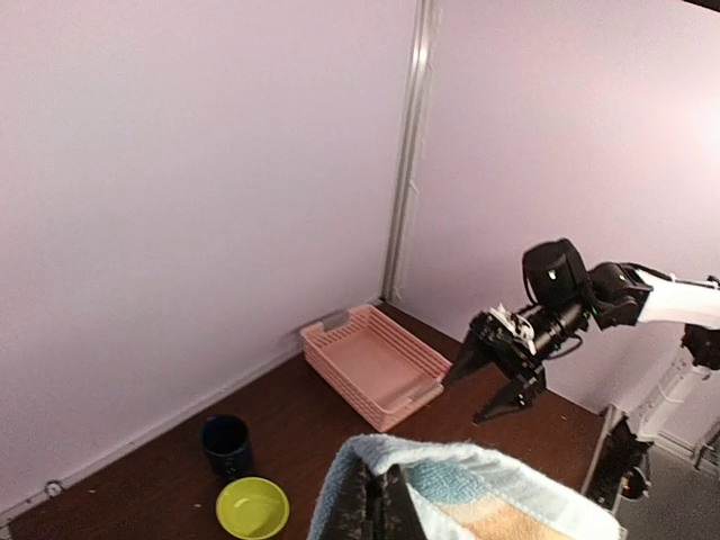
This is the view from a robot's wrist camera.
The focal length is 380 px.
### Who's closer to the camera, the spot at pixel x=262, y=378 or the spot at pixel x=48, y=280?
the spot at pixel x=48, y=280

### hey which is further back, the spot at pixel x=484, y=106 or the spot at pixel x=222, y=471
the spot at pixel x=484, y=106

### Which one is more in the foreground, the spot at pixel x=575, y=78 or the spot at pixel x=635, y=303?
the spot at pixel x=635, y=303

### Depth reading at the spot at pixel x=287, y=493? Use cm.
~57.9 cm

### Report the point-to-point distance between the spot at pixel x=575, y=78 and the spot at pixel x=635, y=303. Use cm.
~52.9 cm

